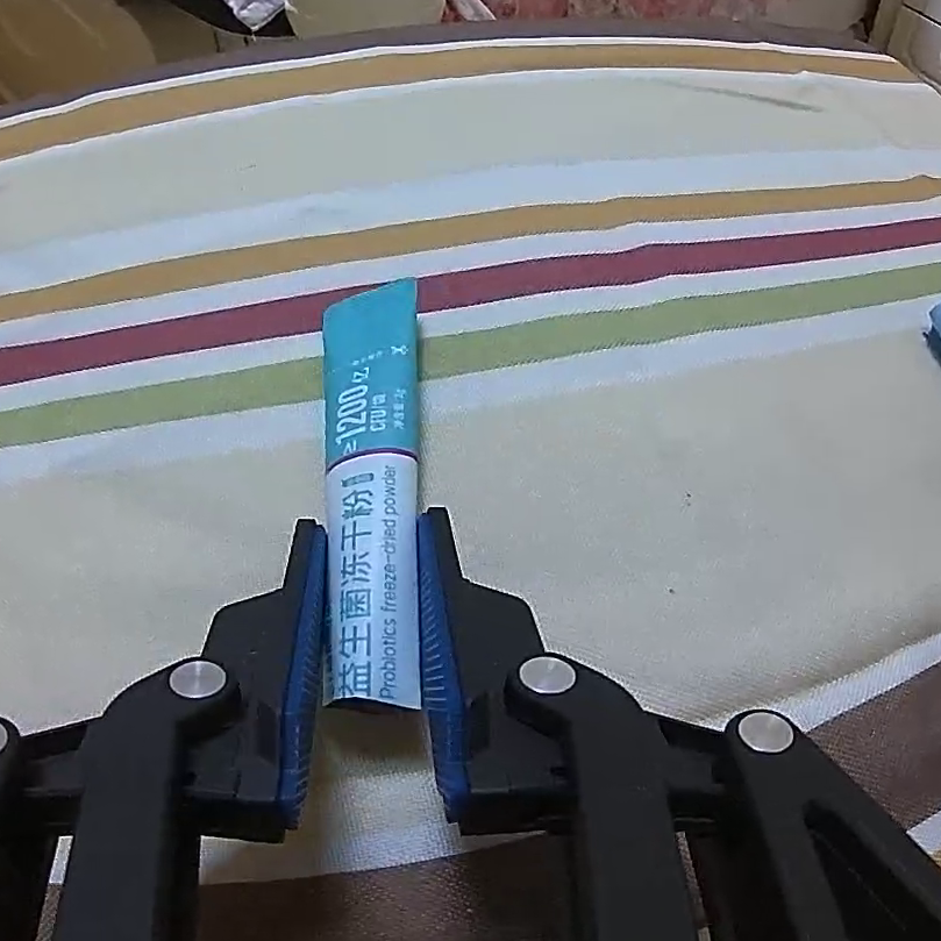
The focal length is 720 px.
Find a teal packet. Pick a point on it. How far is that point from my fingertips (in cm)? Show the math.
Where the fingertips would meet: at (367, 551), depth ≈ 13.1 cm
Teal packet: at (371, 468), depth ≈ 12.5 cm
Ahead = object depth - fingertip depth = 12.5 - 13.1 = -0.6 cm
Right of the fingertips ≈ 0.1 cm
Down from the fingertips ≈ -1.7 cm
Total distance = sqrt(ahead^2 + right^2 + down^2) = sqrt((-0.6)^2 + 0.1^2 + (-1.7)^2) = 1.8 cm
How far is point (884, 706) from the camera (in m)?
0.10
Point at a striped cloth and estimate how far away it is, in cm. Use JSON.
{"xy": [11, 514], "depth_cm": 13.3}
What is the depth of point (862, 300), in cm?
16.2
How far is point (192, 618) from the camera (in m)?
0.12
